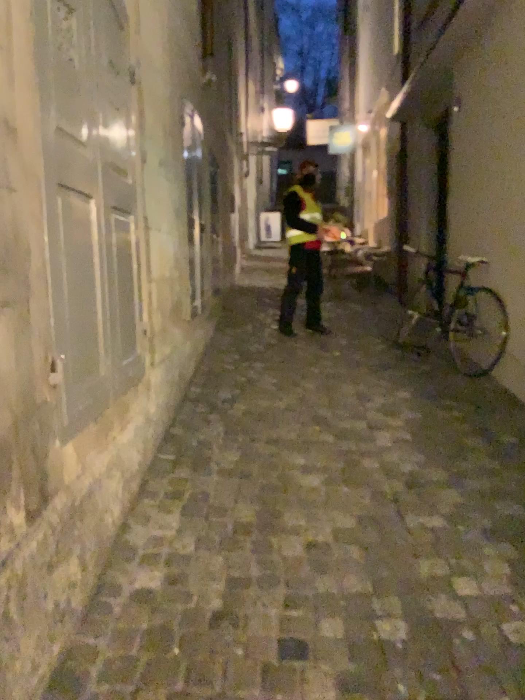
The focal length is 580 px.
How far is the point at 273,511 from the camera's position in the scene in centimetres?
244

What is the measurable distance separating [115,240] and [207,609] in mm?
1451

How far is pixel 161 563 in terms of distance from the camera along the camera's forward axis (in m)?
2.06

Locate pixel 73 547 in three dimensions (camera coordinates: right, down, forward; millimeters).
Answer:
(-568, 620, 1745)

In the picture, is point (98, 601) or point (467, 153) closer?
point (98, 601)

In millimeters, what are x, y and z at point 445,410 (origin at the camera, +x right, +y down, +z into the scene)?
(1152, 424, 3600)

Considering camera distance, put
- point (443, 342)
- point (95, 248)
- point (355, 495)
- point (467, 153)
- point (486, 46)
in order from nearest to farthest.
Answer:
1. point (95, 248)
2. point (355, 495)
3. point (486, 46)
4. point (467, 153)
5. point (443, 342)

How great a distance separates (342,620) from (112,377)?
1.25m

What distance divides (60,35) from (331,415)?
8.35 ft

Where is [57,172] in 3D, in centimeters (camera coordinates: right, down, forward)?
(-60, -50, 170)

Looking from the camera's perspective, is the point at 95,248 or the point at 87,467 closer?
the point at 87,467

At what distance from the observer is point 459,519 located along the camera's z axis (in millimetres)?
2371

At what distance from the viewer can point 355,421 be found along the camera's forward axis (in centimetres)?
350

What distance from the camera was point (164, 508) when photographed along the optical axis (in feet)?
7.95

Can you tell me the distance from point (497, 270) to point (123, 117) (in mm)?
2851

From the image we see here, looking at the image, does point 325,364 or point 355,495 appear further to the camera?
point 325,364

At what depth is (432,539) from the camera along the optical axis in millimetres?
2248

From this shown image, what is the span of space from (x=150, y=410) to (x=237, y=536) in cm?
94

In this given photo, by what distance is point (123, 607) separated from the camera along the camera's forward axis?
5.99 ft

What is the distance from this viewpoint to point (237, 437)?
3.23 meters

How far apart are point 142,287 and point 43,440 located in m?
1.46

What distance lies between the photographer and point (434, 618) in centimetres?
182

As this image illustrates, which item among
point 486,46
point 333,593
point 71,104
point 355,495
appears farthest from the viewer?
point 486,46
